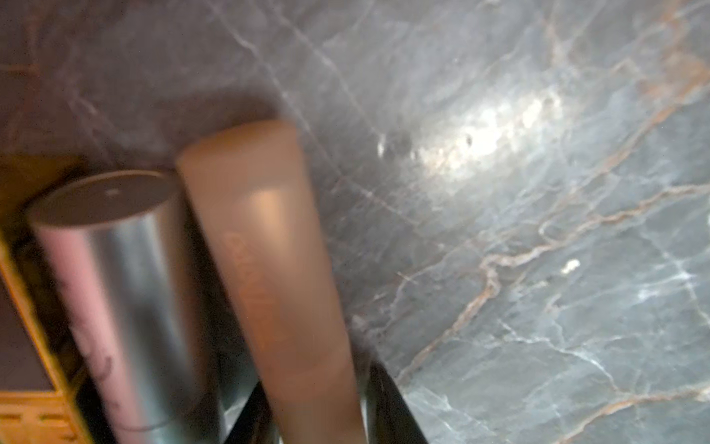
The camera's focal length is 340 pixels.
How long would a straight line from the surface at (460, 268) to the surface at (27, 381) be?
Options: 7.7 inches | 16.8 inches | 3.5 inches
3.5 inches
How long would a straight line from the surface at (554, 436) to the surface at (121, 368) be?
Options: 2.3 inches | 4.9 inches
4.9 inches
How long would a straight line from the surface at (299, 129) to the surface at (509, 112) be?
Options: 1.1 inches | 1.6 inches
1.6 inches
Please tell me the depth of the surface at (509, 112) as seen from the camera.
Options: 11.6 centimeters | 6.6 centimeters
6.6 centimeters
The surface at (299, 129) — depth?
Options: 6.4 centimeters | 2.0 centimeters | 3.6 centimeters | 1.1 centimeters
6.4 centimeters
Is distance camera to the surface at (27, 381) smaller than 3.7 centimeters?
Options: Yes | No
No
